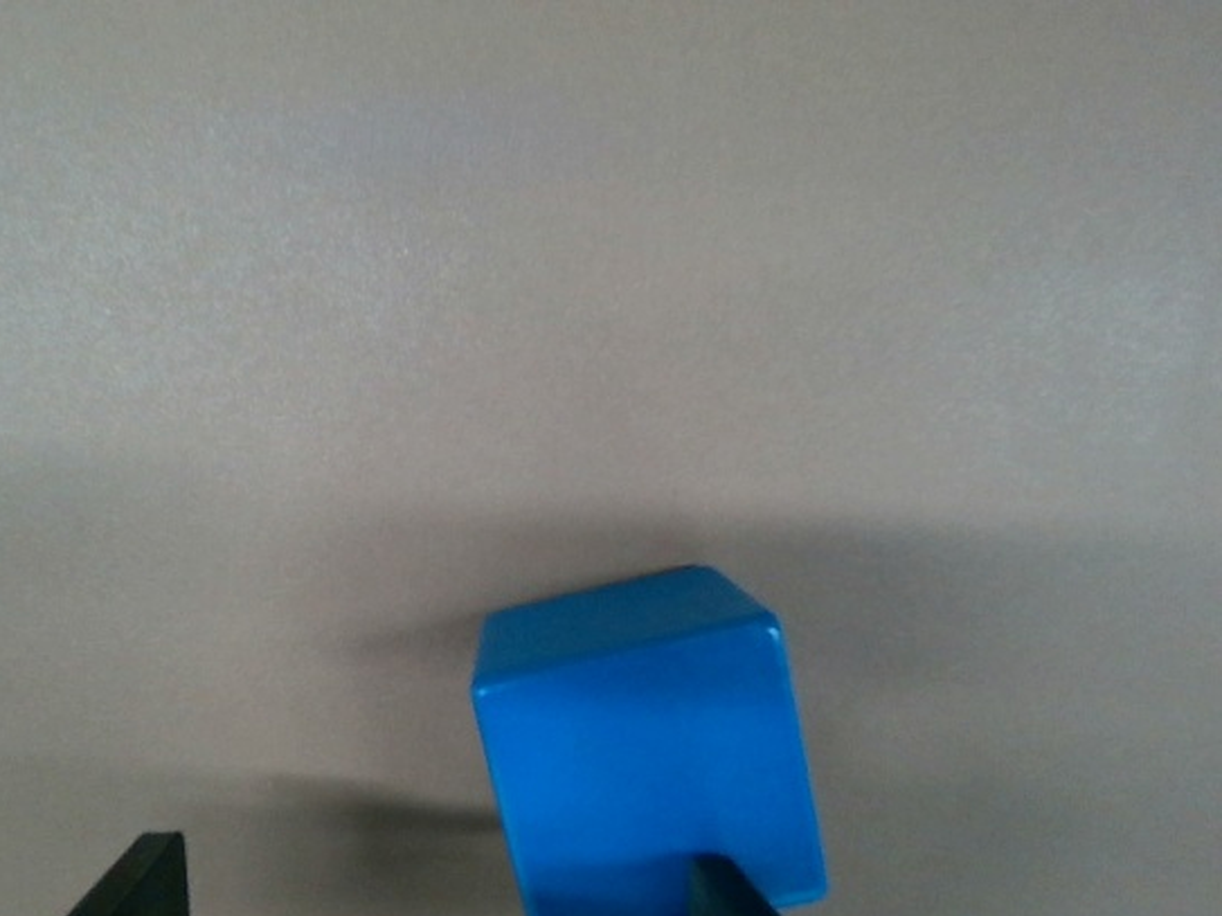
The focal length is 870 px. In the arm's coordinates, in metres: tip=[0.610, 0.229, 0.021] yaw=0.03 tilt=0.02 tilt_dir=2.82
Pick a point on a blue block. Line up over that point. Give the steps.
Blue block: at (649, 755)
Spot straight below the gripper: (459, 807)
Offset right in the image ≈ 0.034 m
Offset up in the image ≈ 0.028 m
Image right, in the arm's axes = (cos(yaw), sin(yaw)) = (cos(0.03), sin(0.03)) = (1.000, 0.030)
Image up, in the arm's axes = (-sin(yaw), cos(yaw)) = (-0.030, 1.000)
Move = offset right × image right + offset up × image up = 0.034 × (1.000, 0.030) + 0.028 × (-0.030, 1.000) = (0.033, 0.029) m
Goal = tip + move = (0.610, 0.229) + (0.033, 0.029) = (0.643, 0.258) m
Distance to move = √(0.033² + 0.029²) = 0.044 m
Already lined up (within 0.02 m)? 0.044 ≥ 0.02, so no
